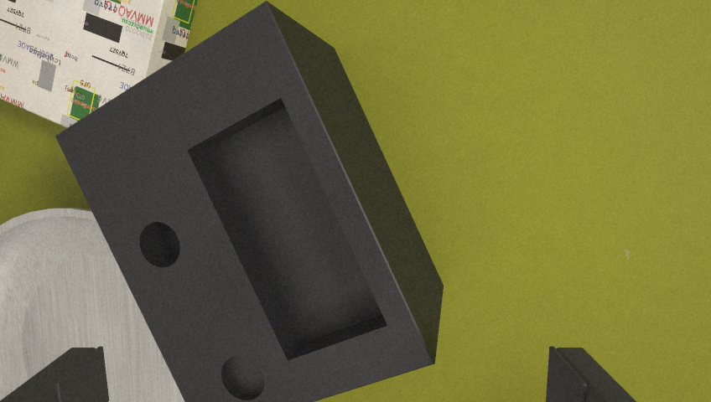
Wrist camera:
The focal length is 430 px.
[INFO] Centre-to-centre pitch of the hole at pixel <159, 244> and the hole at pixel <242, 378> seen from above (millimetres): 54
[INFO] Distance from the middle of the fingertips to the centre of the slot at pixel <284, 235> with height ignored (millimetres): 34
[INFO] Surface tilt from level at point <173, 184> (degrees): 0
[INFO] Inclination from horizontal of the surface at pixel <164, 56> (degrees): 90
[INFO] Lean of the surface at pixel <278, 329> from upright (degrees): 1
